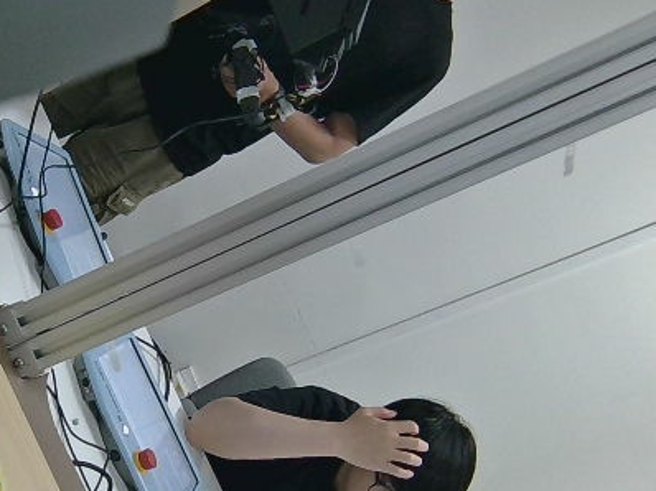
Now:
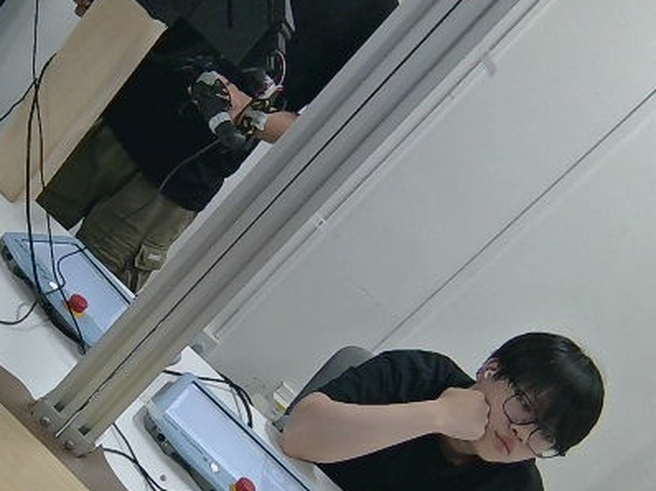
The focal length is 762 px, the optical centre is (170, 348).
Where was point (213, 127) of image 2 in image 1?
[239, 98]
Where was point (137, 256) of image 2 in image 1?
[112, 194]
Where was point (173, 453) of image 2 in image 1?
[92, 402]
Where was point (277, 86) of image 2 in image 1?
[318, 90]
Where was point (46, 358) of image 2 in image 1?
[7, 262]
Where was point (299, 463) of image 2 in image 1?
[195, 451]
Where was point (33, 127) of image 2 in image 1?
hidden
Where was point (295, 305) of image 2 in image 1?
[230, 299]
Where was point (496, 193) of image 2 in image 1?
[450, 270]
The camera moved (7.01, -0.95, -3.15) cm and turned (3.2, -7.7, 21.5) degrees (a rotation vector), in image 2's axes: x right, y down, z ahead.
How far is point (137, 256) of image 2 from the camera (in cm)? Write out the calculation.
Same point in image 1: (112, 194)
Lens distortion: small
Without the rotation = (112, 194) rotated by (-3.2, 7.7, -21.5) degrees = (168, 250)
Disparity in x = 168 - 137 = 31 px
Pixels from centre = 168 - 170 = -2 px
Depth = (focal length · move right - pixels from centre · move ahead) / disparity = (762 · 7.01 - (-2) · (-3.15)) / 31 = (5341.62 - 6.3) / 31 = 5335.32 / 31 = 172.1 cm
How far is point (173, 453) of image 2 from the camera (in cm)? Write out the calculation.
Same point in image 1: (92, 402)
Lens distortion: small
Without the rotation = (92, 402) rotated by (-3.2, 7.7, -21.5) degrees = (225, 450)
Disparity in x = 225 - 173 = 52 px
Pixels from centre = 225 - 170 = 55 px
Depth = (focal length · move right - pixels from centre · move ahead) / disparity = (762 · 7.01 - 55 · (-3.15)) / 52 = (5341.62 - (-173.25)) / 52 = 5514.87 / 52 = 106.1 cm
